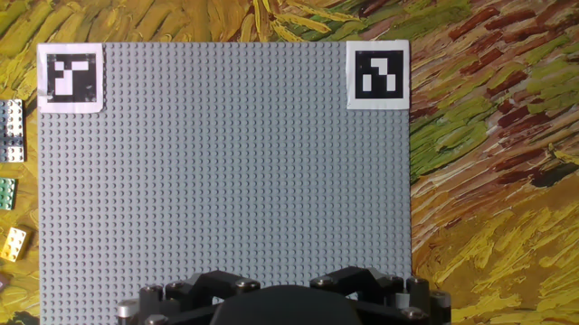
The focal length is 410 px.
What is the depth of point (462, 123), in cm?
42.4
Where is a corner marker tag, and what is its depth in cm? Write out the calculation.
Pixel: (376, 59)
Edge pixels: (377, 41), (377, 108)
Span in pixels = 108 - 41 = 67 px
Physical span: about 6.9 cm
Distance = focal length * physical span / span in pixels = 410 * 6.9 / 67 = 42.2 cm
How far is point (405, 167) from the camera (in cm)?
42.2
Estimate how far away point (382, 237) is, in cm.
42.2
